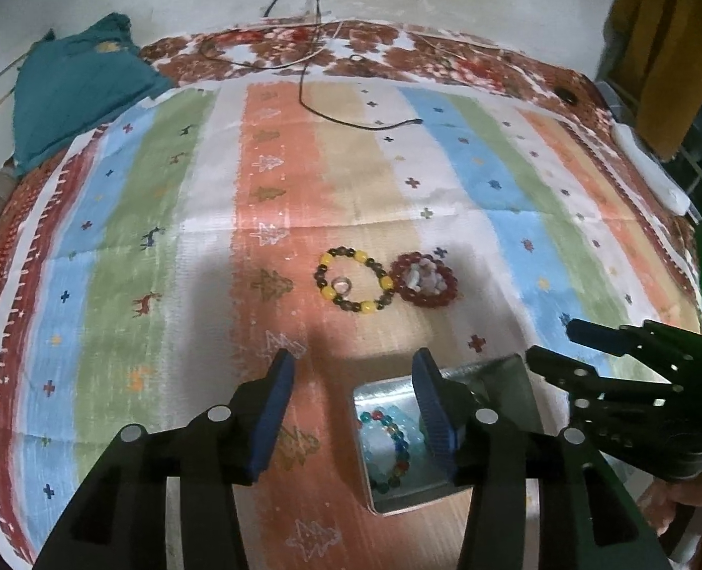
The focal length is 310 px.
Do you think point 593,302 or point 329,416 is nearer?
point 329,416

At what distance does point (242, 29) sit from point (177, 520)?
3.462ft

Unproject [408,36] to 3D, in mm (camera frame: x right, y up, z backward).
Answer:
(167, 729, -682)

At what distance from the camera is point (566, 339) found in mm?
299

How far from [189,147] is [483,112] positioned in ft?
2.003

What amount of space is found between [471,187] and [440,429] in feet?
1.348

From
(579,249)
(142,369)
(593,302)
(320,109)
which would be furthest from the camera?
(320,109)

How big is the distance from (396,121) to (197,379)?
49.2 centimetres

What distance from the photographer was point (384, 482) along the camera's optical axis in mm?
213

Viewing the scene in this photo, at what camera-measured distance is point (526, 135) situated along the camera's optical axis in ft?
1.847

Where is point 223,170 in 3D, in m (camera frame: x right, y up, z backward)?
(-0.173, 0.154, -0.372)

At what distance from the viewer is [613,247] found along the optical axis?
1.357ft

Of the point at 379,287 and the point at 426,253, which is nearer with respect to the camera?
the point at 379,287

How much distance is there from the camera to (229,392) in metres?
0.232

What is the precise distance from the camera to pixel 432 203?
38.2 cm

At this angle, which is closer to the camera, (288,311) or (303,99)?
(288,311)

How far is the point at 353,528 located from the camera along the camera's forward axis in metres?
0.188

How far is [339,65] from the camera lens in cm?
60.3

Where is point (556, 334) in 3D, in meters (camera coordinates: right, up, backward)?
(0.241, -0.059, -0.302)

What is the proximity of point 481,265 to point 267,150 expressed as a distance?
329 millimetres

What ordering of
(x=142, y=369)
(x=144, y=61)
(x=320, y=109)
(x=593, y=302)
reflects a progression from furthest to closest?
(x=144, y=61) > (x=320, y=109) > (x=593, y=302) > (x=142, y=369)

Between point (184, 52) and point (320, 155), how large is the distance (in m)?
0.615

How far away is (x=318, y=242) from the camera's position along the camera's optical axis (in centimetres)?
33.2
